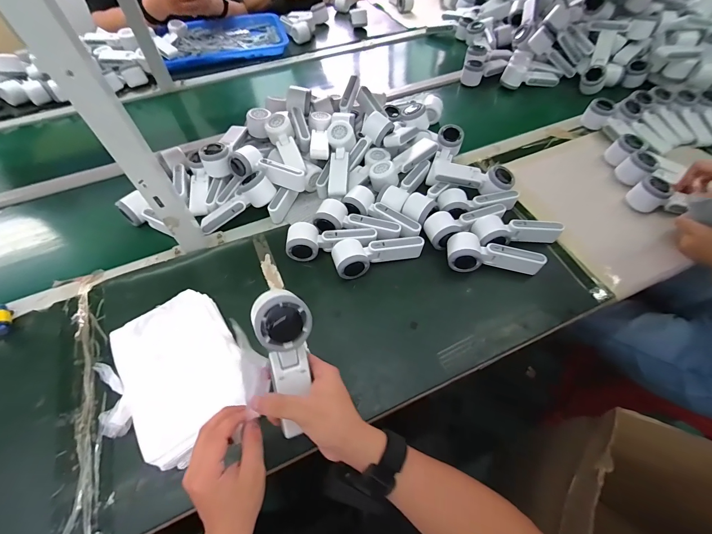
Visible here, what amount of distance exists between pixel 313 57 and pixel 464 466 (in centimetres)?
150.2

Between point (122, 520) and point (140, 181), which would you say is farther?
point (140, 181)

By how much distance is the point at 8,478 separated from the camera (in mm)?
442

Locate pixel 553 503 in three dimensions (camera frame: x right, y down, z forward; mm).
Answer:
(365, 438, 602)

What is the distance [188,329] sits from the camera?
51.2 cm

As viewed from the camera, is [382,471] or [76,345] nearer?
[382,471]

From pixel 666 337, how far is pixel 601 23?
2.752 ft

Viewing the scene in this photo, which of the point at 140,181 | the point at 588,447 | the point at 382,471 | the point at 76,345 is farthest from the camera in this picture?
the point at 588,447

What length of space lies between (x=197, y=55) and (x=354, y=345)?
3.584 ft

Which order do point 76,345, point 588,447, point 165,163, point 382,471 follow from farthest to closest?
point 165,163 → point 588,447 → point 76,345 → point 382,471

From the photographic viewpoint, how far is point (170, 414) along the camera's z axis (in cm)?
43.9

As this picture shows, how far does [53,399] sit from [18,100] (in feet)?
3.15

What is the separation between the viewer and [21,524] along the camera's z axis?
415 mm

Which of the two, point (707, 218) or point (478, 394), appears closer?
point (707, 218)

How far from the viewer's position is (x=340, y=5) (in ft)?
4.30

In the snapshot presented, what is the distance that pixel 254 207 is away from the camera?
659mm

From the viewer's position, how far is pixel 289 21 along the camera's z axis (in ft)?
3.86

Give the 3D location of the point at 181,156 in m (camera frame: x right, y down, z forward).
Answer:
(-0.400, -0.254, 0.747)

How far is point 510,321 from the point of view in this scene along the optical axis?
541mm

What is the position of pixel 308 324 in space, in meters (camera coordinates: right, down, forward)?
(-0.050, 0.062, 0.347)

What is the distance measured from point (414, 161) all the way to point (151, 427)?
64.3 centimetres

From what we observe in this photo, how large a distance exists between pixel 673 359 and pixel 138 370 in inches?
37.18

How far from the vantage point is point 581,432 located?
0.66 m
